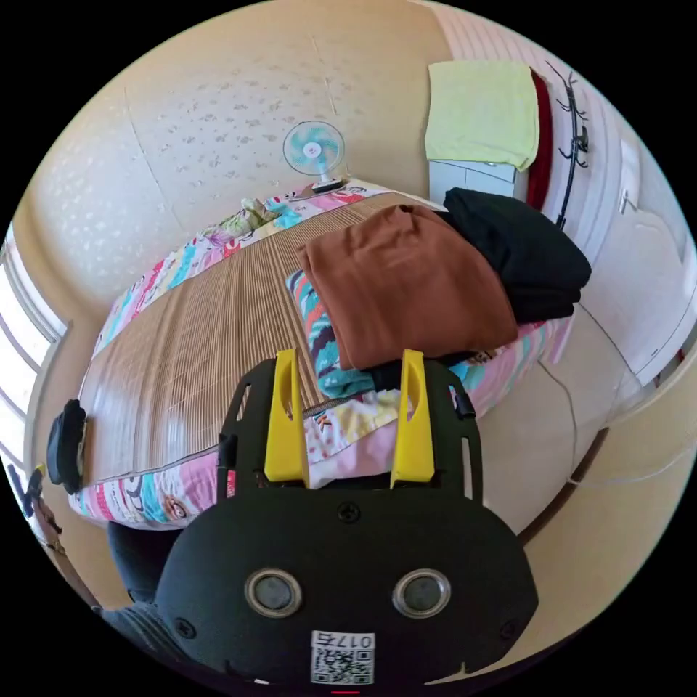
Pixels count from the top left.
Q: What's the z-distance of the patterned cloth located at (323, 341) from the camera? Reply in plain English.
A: From the look of it, the patterned cloth located at (323, 341) is 1.1 ft from the camera.
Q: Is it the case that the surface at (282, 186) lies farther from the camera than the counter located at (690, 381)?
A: I can't spot any counter.
